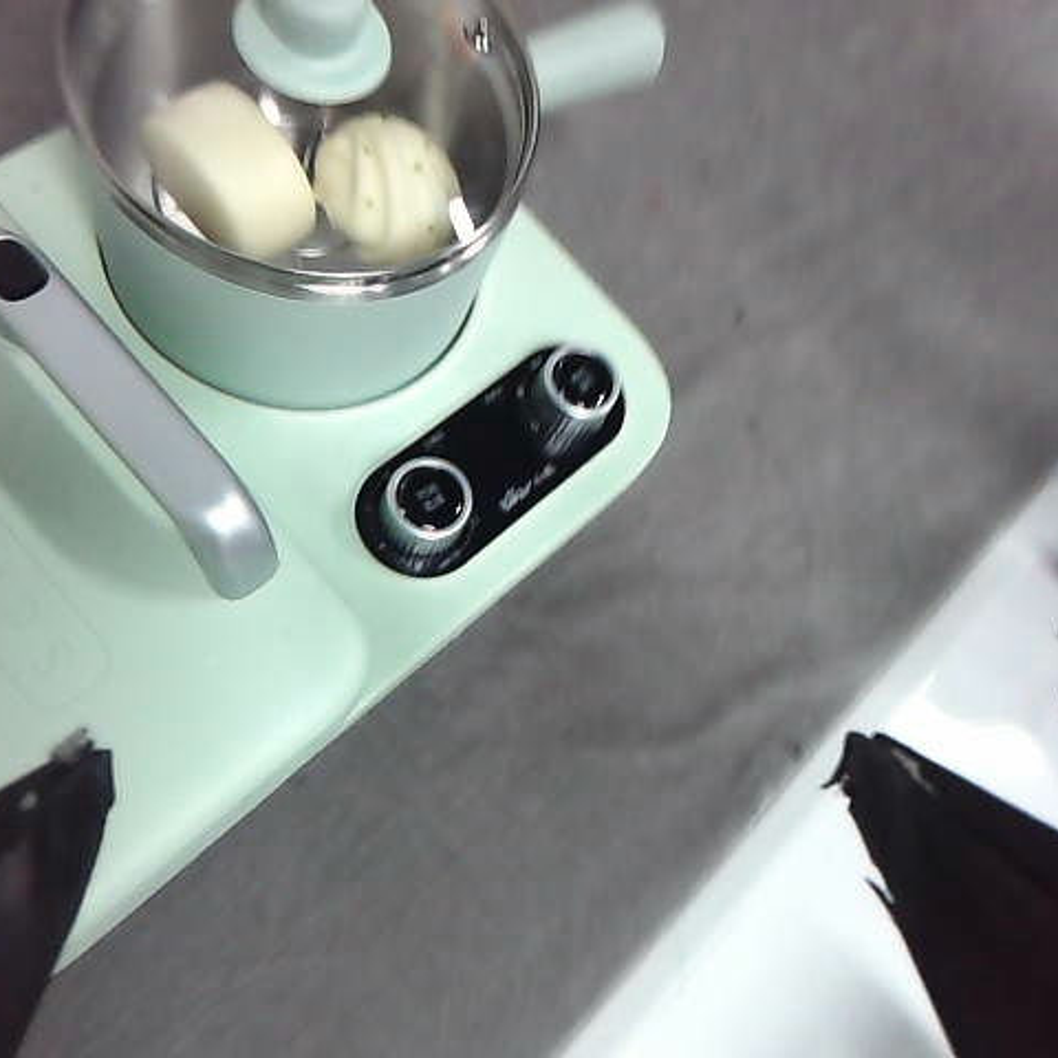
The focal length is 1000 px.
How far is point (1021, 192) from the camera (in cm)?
60.8
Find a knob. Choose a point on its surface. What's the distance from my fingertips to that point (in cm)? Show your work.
Where the fingertips would meet: at (491, 770), depth ≈ 12.3 cm
Knob: at (426, 508), depth ≈ 37.2 cm
Ahead = object depth - fingertip depth = 37.2 - 12.3 = 24.9 cm
Right of the fingertips ≈ -2.2 cm
Down from the fingertips ≈ -3.8 cm
Straight-line distance = √(ahead² + right² + down²) = √(24.9² + (-2.2)² + (-3.8)²) = 25.3 cm
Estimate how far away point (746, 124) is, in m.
0.574
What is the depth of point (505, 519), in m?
0.395
